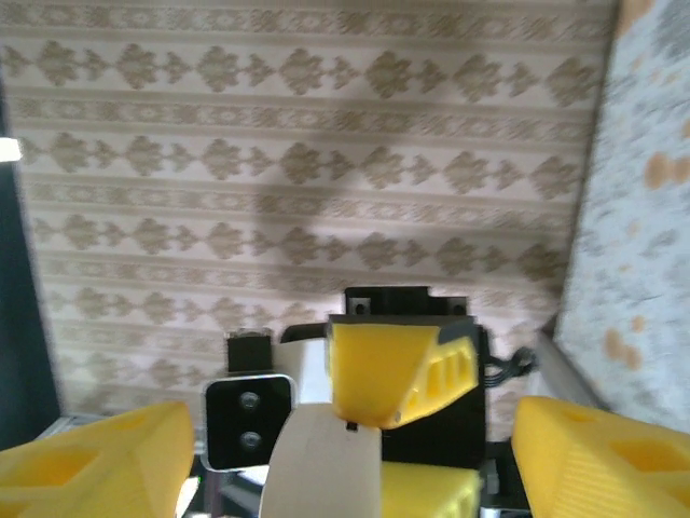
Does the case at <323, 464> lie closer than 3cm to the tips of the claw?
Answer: yes
